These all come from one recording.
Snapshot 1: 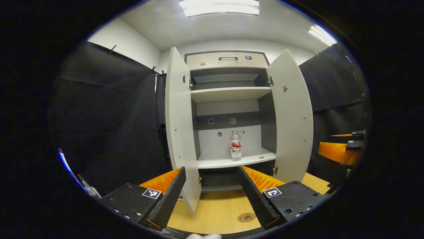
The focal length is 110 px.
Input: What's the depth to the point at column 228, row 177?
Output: 0.675 meters.
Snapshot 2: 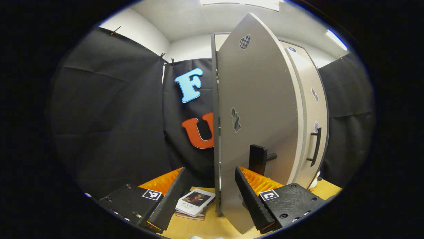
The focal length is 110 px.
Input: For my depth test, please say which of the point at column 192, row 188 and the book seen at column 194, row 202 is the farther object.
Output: The point at column 192, row 188.
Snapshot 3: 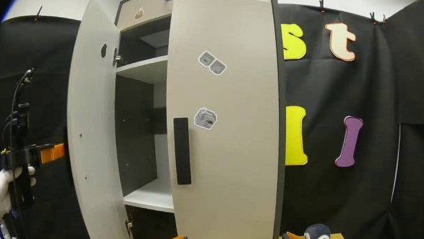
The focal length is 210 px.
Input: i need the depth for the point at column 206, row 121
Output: 0.443 meters.
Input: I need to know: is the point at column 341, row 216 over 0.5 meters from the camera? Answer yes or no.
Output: Yes.
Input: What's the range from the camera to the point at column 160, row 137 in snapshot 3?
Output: 0.805 meters.
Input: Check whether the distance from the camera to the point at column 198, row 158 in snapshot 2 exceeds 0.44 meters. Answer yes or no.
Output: Yes.
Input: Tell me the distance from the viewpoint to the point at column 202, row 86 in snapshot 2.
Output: 0.937 meters.
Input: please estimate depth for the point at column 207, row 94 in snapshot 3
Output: 0.443 meters.
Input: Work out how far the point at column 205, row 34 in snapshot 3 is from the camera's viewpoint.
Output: 0.447 meters.
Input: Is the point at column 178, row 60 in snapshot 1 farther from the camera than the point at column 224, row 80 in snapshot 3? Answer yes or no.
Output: No.
